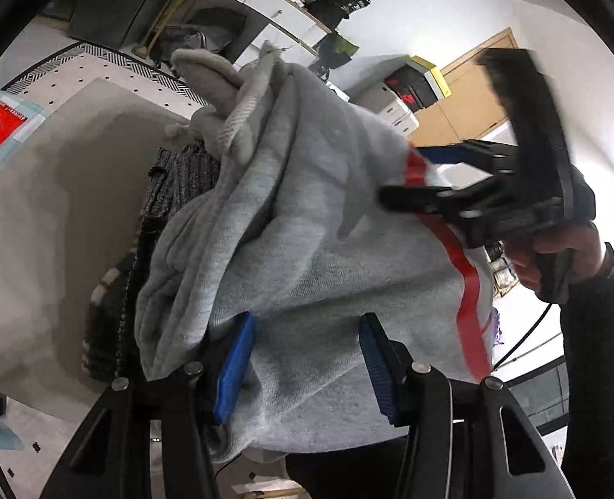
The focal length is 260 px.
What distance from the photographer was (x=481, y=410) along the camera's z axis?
0.053 m

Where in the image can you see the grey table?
(47,229)

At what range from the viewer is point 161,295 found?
103 mm

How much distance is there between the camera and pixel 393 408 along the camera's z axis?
6.5cm

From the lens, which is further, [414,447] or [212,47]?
[212,47]

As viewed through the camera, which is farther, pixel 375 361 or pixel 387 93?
pixel 387 93

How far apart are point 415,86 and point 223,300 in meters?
1.701

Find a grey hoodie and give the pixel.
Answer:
(306, 229)

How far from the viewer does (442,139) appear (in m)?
1.933

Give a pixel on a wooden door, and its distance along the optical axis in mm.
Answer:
[469, 95], 1559 mm

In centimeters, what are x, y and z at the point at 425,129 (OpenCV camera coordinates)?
(99.9, -101.7, 186.2)

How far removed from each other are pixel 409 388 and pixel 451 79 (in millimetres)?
2244

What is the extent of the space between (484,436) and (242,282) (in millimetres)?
100

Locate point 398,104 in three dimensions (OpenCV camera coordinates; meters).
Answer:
(0.523, -0.831, 1.252)

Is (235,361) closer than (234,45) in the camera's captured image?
Yes

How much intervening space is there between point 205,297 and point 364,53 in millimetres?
1873

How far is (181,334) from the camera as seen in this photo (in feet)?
0.288

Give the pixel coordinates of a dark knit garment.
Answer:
[172, 187]

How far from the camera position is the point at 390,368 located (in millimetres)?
77

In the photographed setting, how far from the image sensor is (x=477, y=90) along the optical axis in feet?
4.959

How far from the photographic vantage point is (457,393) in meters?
0.065
